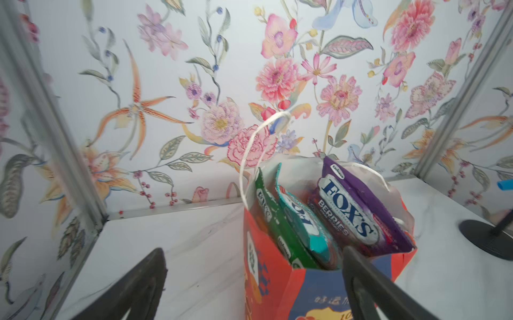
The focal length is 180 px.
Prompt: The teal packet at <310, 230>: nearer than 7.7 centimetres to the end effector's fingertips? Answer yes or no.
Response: no

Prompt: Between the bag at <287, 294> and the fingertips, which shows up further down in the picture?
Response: the bag at <287, 294>

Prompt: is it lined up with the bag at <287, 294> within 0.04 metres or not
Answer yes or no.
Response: no

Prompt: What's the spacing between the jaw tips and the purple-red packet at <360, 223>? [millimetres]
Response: 187 millimetres

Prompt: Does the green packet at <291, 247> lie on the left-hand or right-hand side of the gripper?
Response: right

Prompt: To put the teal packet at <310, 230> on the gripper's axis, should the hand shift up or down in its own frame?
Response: down

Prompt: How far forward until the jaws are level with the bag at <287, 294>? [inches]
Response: 0.8 inches

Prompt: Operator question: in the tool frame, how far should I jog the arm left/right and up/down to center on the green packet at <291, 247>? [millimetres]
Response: right by 38 millimetres and down by 66 millimetres

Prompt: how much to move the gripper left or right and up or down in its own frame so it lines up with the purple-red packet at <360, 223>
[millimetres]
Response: right by 134 millimetres and down by 82 millimetres

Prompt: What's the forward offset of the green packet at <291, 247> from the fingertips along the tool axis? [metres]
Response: 0.058 metres

